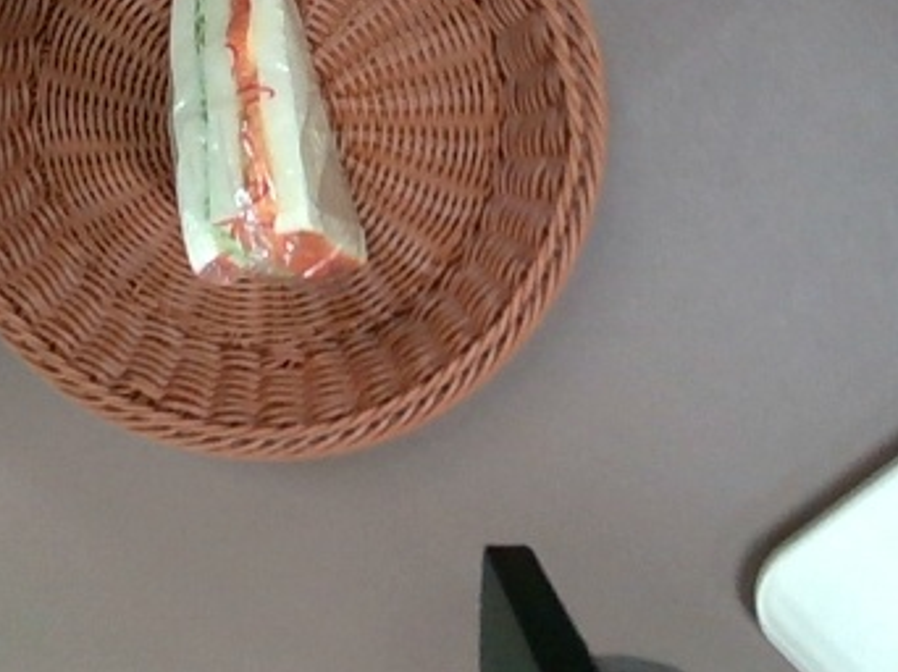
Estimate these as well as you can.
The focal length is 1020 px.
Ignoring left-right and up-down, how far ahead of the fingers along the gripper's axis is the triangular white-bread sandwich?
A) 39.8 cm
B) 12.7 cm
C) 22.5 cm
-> C
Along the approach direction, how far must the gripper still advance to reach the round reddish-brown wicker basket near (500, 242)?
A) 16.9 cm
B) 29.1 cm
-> B
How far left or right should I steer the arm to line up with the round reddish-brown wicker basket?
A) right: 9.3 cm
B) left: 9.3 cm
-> A
